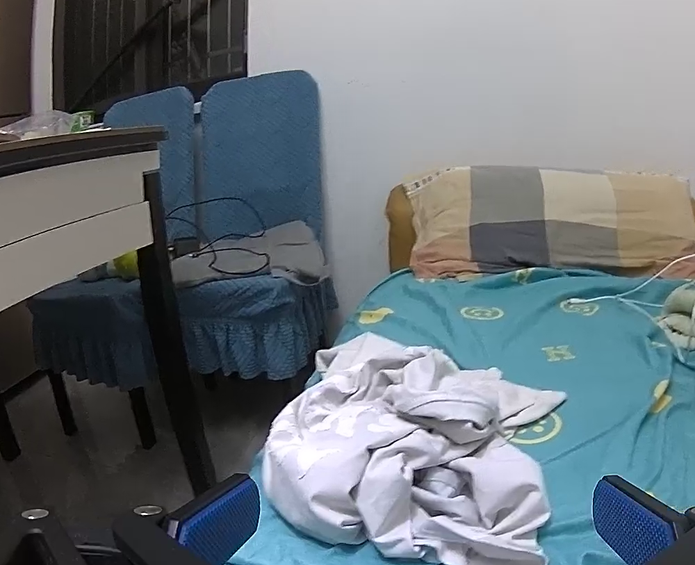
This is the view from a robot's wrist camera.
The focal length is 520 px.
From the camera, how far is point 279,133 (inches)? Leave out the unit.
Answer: 57.4
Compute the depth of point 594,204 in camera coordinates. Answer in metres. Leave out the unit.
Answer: 1.108
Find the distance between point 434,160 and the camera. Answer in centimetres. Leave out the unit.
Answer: 140.3
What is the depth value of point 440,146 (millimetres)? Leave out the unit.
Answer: 1390
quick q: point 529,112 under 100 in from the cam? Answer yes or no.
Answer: yes
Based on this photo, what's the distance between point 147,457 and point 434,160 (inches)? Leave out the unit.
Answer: 43.7
